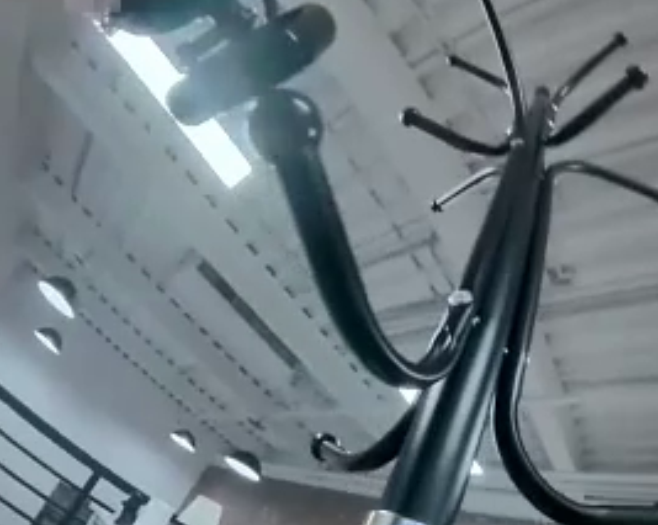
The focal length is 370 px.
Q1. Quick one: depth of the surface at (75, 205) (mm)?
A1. 4183

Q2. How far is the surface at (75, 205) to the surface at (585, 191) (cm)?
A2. 494.4

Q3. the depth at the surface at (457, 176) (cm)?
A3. 189.9

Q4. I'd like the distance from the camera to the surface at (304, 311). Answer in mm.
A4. 3430

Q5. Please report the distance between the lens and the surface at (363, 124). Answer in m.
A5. 2.170

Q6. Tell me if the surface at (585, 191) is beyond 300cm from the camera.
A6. No

